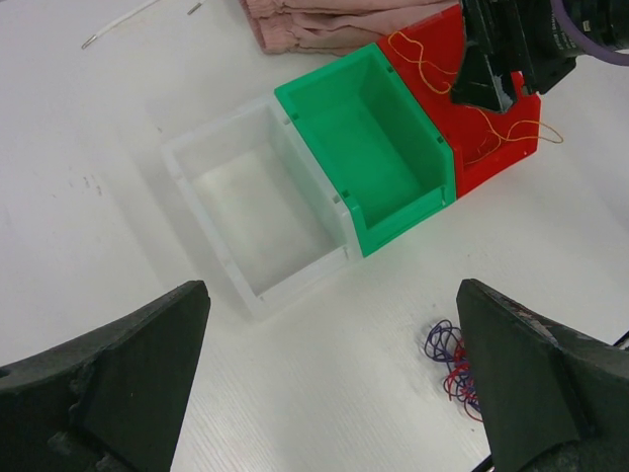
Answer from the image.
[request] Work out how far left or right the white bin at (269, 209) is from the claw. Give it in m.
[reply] 0.069 metres to the left
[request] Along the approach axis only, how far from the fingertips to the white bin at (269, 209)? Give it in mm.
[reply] 234 millimetres
